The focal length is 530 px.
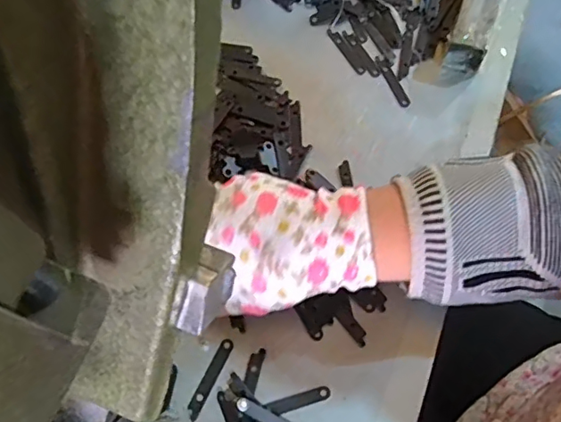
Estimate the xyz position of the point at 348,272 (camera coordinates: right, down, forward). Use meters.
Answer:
(0.038, 0.035, 0.301)

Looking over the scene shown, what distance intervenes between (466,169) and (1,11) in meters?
0.274

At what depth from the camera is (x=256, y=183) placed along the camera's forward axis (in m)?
0.324

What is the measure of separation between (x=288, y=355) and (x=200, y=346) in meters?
0.059

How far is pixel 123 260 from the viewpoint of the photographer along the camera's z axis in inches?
6.08

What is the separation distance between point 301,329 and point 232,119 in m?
0.176

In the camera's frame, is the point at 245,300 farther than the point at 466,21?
No

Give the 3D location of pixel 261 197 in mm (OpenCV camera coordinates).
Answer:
(-11, -8, 309)

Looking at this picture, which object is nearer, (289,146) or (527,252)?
(527,252)

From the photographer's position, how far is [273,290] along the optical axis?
301 millimetres

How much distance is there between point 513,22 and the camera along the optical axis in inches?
18.22

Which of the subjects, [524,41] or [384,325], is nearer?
[384,325]

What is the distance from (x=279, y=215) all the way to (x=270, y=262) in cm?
2.8

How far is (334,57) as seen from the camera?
46.1 centimetres

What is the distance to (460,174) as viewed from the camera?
31.6 cm

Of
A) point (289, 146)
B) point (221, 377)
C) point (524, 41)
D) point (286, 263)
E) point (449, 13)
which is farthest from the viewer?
point (524, 41)

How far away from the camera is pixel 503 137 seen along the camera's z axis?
0.854 meters

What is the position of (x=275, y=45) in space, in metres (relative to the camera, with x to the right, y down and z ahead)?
(-0.005, -0.145, 0.466)

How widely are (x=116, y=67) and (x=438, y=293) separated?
244 millimetres

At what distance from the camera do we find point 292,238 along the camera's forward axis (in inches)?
11.64

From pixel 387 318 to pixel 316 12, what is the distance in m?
0.279

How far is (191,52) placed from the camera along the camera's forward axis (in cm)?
11.6

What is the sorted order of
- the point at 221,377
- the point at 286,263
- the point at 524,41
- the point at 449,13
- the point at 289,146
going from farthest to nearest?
the point at 524,41
the point at 449,13
the point at 289,146
the point at 221,377
the point at 286,263
